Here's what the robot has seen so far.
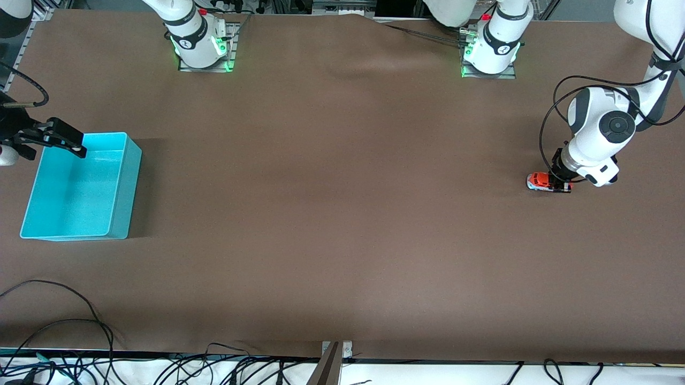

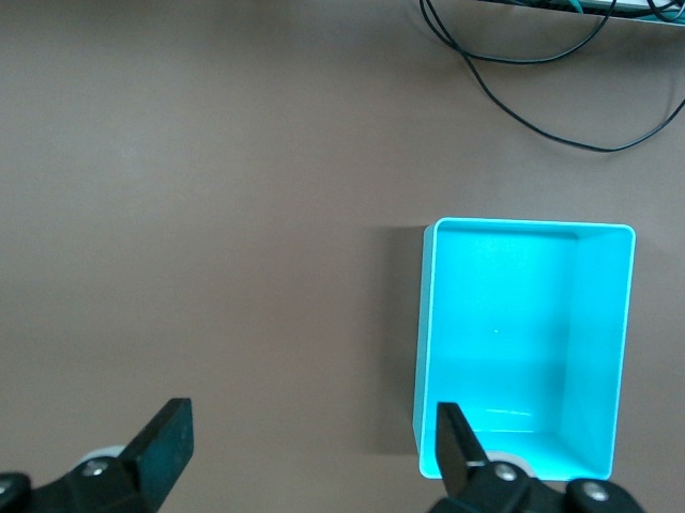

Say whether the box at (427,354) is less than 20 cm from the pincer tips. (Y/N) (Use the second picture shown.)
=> N
